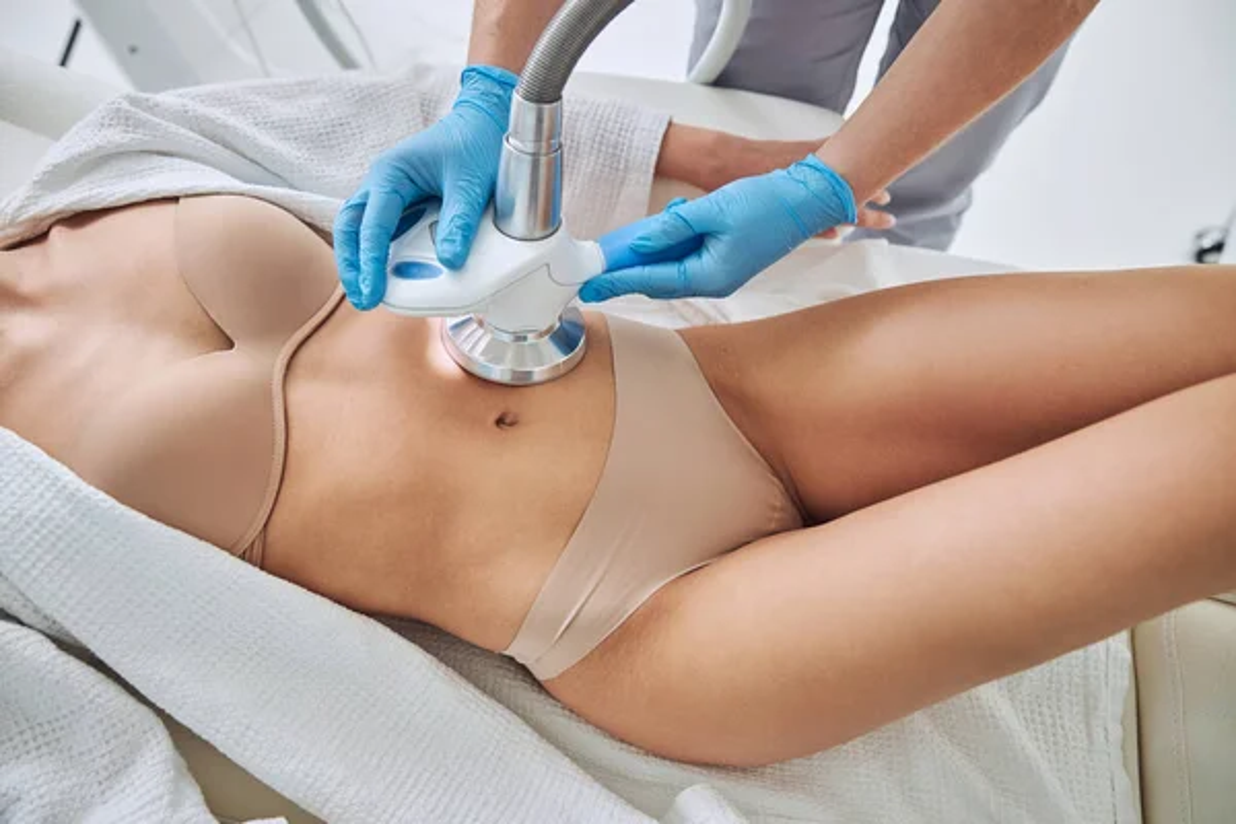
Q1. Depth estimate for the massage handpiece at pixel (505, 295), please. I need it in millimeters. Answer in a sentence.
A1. From where the picture was taken, the massage handpiece at pixel (505, 295) is about 964 mm away.

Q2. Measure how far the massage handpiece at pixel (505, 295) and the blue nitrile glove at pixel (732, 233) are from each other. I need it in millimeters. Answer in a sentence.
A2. Going straight from the massage handpiece at pixel (505, 295) to the blue nitrile glove at pixel (732, 233) covers 184 mm.

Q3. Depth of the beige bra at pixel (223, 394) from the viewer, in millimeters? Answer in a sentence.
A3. The beige bra at pixel (223, 394) has a depth from the camera of 1029 mm.

